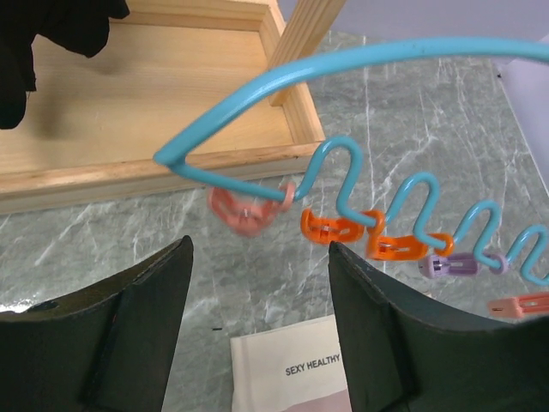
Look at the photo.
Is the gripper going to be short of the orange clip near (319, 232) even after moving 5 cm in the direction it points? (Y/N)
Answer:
N
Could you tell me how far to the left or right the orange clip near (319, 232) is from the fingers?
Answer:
right 1.2 in
